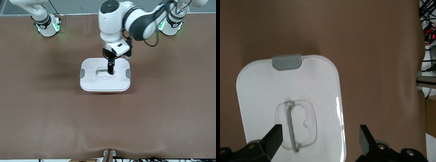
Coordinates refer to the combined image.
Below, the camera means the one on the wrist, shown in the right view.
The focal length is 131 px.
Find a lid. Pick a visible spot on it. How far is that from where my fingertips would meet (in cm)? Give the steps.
Where the fingertips would meet: at (320, 131), depth ~ 16.4 cm
Lid: at (260, 87), depth ~ 29.0 cm
Ahead = object depth - fingertip depth = 29.0 - 16.4 = 12.6 cm
Right of the fingertips ~ -14.2 cm
Down from the fingertips ~ -5.1 cm
Distance = sqrt(ahead**2 + right**2 + down**2) = sqrt(12.6**2 + (-14.2)**2 + (-5.1)**2) = 19.7 cm
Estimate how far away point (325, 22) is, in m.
0.454
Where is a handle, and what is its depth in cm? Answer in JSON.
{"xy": [290, 126], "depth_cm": 30.0}
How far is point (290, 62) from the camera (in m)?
0.293
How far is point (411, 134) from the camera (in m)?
0.574
